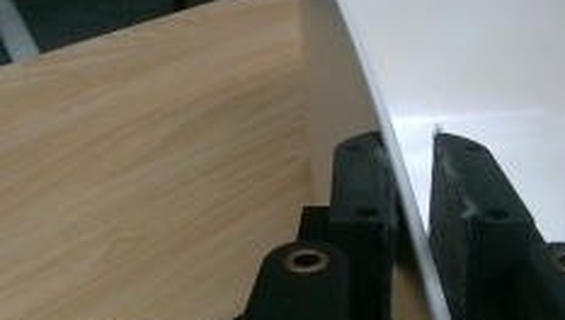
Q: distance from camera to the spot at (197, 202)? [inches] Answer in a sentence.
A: The spot at (197, 202) sits 11 in from the camera.
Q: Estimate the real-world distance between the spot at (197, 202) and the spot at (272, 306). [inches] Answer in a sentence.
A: The distance separating the spot at (197, 202) and the spot at (272, 306) is roughly 9 in.
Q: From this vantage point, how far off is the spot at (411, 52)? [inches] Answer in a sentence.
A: The spot at (411, 52) has a depth from the camera of 11 in.
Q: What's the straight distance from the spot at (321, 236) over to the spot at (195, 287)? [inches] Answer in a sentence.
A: The straight-line distance between the spot at (321, 236) and the spot at (195, 287) is 7 in.
